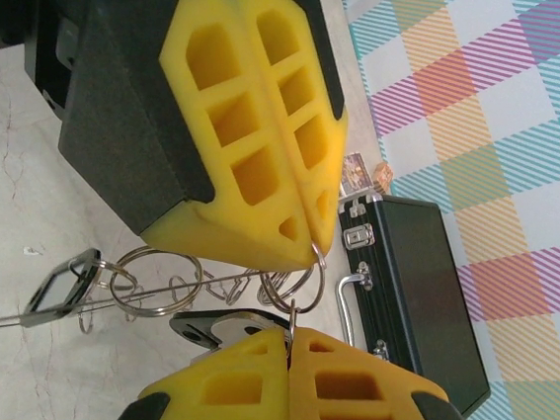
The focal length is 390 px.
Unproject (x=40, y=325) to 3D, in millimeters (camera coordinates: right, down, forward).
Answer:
(-153, 74, 247)

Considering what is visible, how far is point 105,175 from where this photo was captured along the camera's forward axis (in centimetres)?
8.8

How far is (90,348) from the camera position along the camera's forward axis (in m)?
0.265

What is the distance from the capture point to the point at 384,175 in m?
0.636

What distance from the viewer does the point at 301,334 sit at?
8.6 cm

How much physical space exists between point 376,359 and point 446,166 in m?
0.636

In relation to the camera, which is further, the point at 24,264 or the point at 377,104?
the point at 377,104

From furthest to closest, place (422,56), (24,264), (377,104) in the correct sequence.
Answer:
1. (377,104)
2. (422,56)
3. (24,264)

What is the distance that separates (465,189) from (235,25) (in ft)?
2.076

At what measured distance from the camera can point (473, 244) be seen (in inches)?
24.00

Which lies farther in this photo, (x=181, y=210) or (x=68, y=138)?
(x=68, y=138)

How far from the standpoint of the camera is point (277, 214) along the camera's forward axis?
0.082 metres

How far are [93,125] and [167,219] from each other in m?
0.024

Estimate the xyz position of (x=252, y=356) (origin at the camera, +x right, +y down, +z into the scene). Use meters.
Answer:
(-0.005, 0.029, 0.077)

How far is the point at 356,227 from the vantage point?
0.491m

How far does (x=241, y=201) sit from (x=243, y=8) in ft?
0.120

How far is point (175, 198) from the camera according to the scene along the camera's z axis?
70 millimetres
